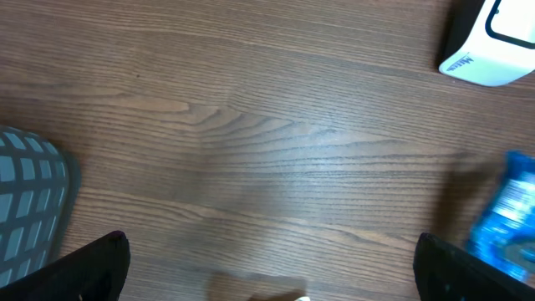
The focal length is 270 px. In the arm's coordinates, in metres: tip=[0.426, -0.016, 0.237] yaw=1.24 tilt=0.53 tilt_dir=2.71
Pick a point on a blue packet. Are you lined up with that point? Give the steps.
Blue packet: at (504, 227)
Going straight down, the gripper lands at: (256, 193)
Gap right in the picture: about 0.251 m
Gap up in the picture: about -0.027 m
Picture right, in the arm's axes = (cos(yaw), sin(yaw)) = (cos(1.24), sin(1.24)) = (0.325, 0.946)
Picture up, in the arm's axes = (-sin(yaw), cos(yaw)) = (-0.946, 0.325)
Move = gap right * picture right + gap up * picture up = 0.251 * (0.325, 0.946) + (-0.027) * (-0.946, 0.325) = (0.107, 0.229) m
Target = tip + move = (0.426, -0.016) + (0.107, 0.229) = (0.533, 0.213) m
Length of the move = sqrt(0.107^2 + 0.229^2) = 0.253 m
Lined up (within 0.02 m)? 0.253 >= 0.02, so no
